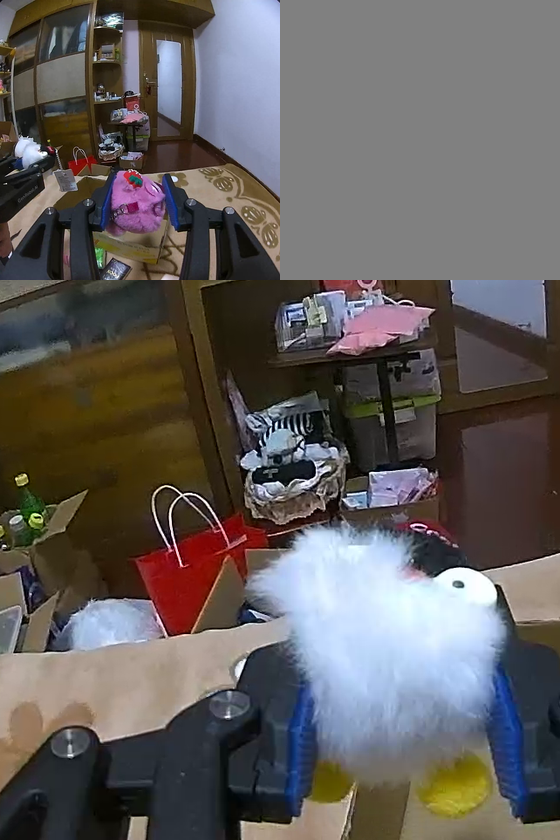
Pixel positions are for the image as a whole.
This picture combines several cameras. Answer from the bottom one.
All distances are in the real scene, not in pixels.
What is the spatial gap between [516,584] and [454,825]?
24.9 cm

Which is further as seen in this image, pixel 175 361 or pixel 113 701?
pixel 175 361

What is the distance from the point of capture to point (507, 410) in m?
1.932

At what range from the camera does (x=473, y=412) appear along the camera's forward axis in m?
1.975

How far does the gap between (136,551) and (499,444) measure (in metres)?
1.251

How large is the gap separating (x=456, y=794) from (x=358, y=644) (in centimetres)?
4.2

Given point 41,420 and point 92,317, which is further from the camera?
point 41,420

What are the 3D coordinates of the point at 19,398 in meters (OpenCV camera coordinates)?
(-0.748, -0.401, 1.335)

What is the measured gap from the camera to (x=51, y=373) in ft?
4.317

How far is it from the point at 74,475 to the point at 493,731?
152.6 cm

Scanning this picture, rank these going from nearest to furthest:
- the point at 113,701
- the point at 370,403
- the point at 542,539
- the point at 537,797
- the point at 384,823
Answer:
1. the point at 537,797
2. the point at 384,823
3. the point at 113,701
4. the point at 542,539
5. the point at 370,403

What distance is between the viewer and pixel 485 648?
0.090 metres

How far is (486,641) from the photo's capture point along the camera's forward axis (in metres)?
0.091

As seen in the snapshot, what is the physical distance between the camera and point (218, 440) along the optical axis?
132.8 cm

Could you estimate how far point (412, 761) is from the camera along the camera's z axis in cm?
9.0

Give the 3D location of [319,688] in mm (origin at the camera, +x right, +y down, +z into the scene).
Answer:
(6, 22, 90)

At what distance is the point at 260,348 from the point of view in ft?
4.670
